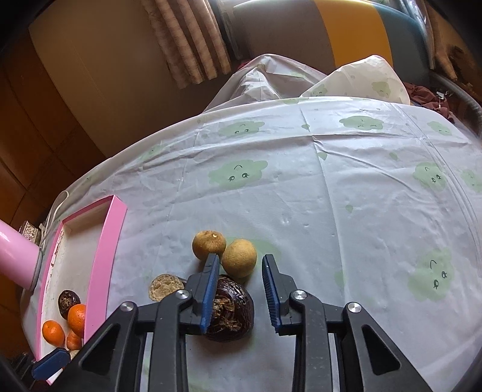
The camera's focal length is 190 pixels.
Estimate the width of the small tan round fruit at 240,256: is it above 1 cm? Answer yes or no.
yes
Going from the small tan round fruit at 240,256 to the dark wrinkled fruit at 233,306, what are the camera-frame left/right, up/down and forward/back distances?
0.4 cm to the left / 2.8 cm down / 1.8 cm back
